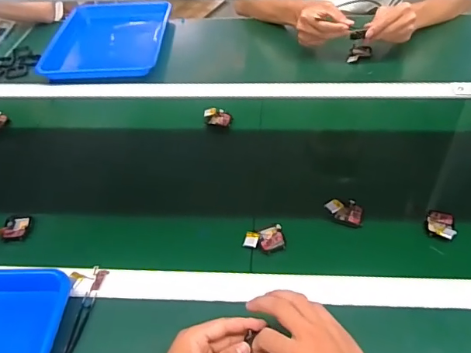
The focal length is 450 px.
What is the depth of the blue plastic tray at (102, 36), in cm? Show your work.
Endpoints: (36, 74), (169, 3)
Actual size ≈ 35.3 cm
Size in the image = √((169 - 36)² + (74 - 3)²) = 151 px
Depth = focal length × actual size / size in the image = 450 × 35.3 / 151 = 105.2 cm
